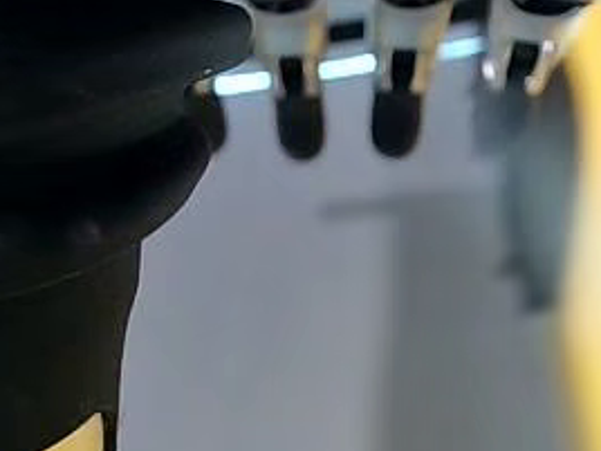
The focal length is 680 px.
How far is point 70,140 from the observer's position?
0.062m

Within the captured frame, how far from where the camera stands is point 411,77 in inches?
7.03

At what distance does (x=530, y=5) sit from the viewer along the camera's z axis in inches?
5.59

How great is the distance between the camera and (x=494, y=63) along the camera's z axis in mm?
169

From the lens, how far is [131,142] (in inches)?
2.71

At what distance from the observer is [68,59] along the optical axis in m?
0.056

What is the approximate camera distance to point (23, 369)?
0.071 metres

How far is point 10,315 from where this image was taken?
0.220 ft

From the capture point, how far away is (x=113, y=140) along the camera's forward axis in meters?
0.066
